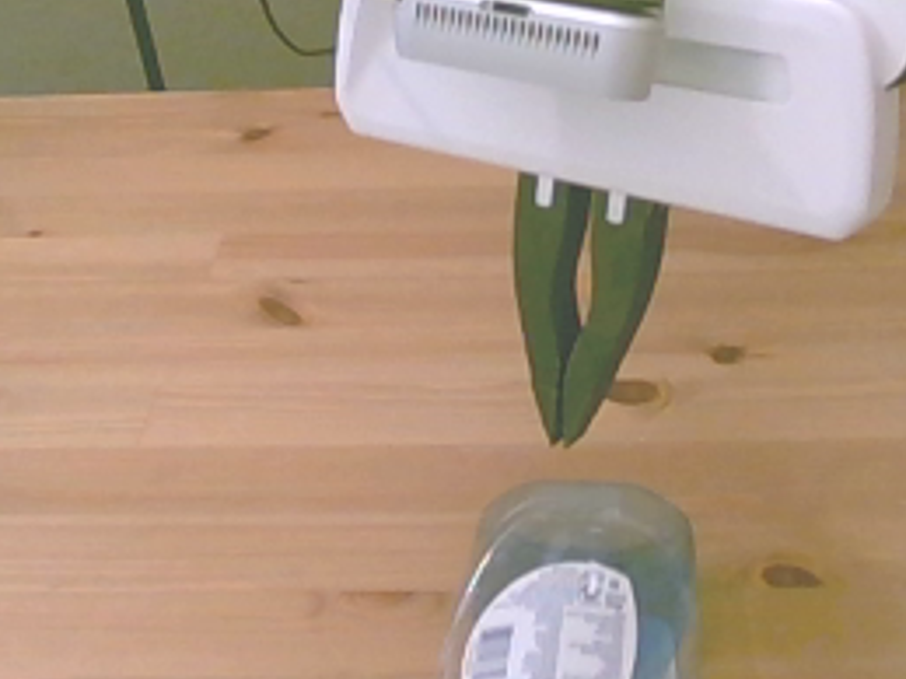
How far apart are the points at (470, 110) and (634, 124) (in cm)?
6.3
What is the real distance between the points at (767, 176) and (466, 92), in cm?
11.1
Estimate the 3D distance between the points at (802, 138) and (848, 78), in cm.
2.3
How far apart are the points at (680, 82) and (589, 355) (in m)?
0.104
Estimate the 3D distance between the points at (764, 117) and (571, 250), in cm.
8.8
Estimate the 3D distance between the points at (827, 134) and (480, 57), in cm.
12.4
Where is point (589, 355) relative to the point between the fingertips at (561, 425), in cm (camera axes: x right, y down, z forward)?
1.0, -2.8, -2.4
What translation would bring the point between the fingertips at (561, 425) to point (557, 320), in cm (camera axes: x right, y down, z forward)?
-0.1, -4.0, -2.0
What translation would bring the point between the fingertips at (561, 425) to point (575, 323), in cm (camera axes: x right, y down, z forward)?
0.5, -3.9, -2.3
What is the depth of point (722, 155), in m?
0.432
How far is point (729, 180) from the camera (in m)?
0.432
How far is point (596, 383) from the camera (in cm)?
49.3
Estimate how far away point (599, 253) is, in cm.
46.8
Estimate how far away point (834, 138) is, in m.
0.414
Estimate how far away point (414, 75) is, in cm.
48.2
